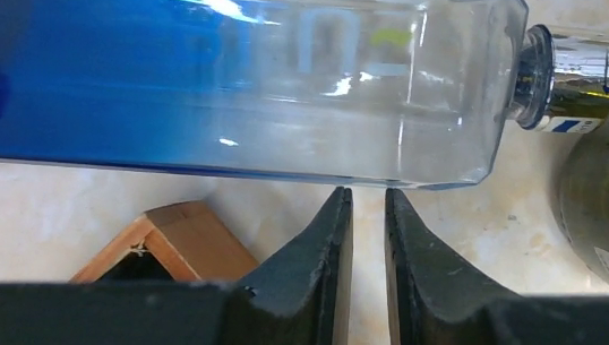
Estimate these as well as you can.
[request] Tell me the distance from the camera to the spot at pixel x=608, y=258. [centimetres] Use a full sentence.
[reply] The camera sees the spot at pixel x=608, y=258 at a depth of 13.8 cm.
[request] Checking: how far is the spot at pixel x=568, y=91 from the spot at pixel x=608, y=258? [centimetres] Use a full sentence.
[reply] The distance separating the spot at pixel x=568, y=91 and the spot at pixel x=608, y=258 is roughly 5.2 cm.
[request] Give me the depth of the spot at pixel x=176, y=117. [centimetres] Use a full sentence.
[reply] Relative to the camera, the spot at pixel x=176, y=117 sits at a depth of 13.7 cm.
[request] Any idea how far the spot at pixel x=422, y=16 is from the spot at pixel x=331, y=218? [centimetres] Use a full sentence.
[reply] A string stretched from the spot at pixel x=422, y=16 to the spot at pixel x=331, y=218 would measure 5.7 cm.
